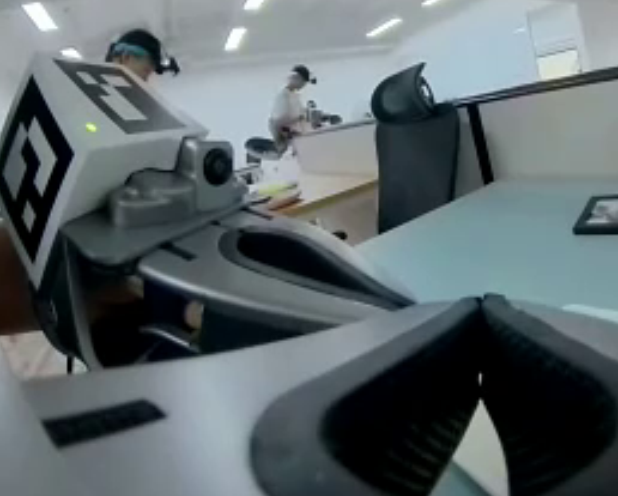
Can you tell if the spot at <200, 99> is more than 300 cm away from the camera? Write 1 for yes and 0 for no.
1
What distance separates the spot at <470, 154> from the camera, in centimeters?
99 cm
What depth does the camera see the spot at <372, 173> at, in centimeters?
161 cm
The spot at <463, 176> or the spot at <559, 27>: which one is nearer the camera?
the spot at <463, 176>
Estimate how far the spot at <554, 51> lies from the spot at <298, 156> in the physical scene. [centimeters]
424 cm
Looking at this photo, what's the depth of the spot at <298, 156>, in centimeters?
251 cm
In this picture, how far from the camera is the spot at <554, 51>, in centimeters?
379 cm
